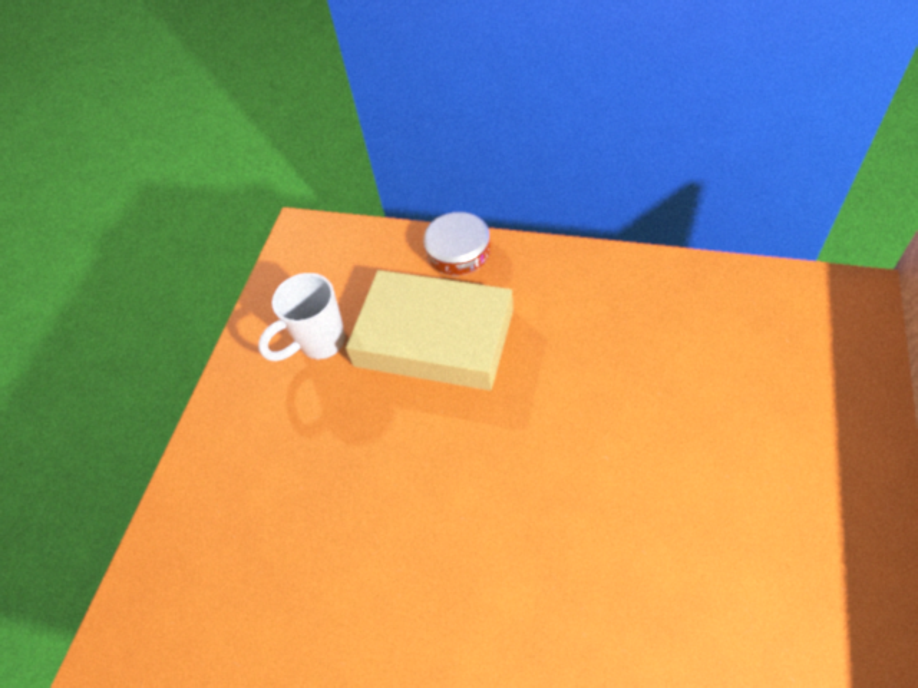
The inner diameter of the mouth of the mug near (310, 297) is 66 millimeters.
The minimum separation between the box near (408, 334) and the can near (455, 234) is 36 millimeters.
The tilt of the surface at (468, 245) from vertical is 89°.
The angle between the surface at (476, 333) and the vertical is 90°.
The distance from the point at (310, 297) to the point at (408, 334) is 135 millimeters.
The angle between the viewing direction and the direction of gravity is 34°.
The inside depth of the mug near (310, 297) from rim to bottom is 81 millimeters.
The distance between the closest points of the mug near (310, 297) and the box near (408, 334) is 21 millimeters.
